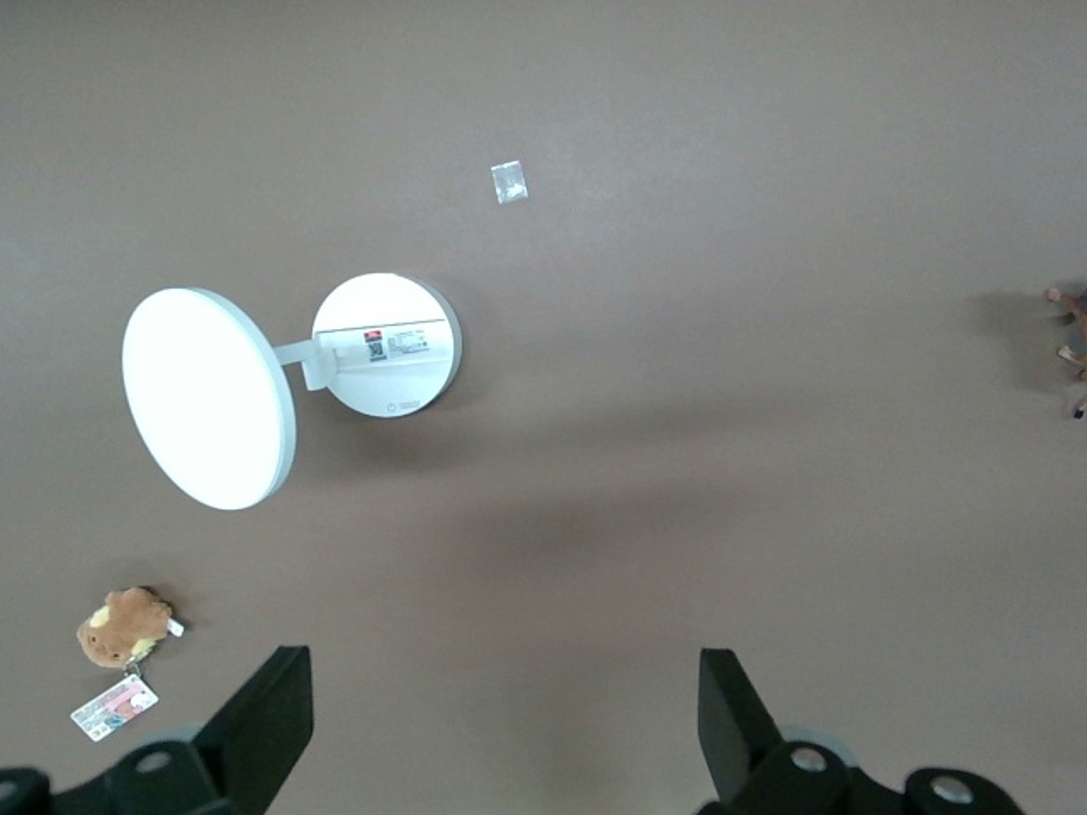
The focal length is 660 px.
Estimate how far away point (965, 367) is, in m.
0.546
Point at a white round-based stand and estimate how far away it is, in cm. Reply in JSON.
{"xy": [206, 382], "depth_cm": 33.2}
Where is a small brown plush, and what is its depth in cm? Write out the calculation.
Location: (119, 635)
Edges: (94, 663), (154, 595)
Size in pixels = √((154 − 94)² + (663 − 595)²) = 91 px
Real size ≈ 8.0 cm
Distance = focal length × real size / size in pixels = 660 × 8.0 / 91 = 58.0 cm
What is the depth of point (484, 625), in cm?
61.2
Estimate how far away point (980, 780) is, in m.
0.096
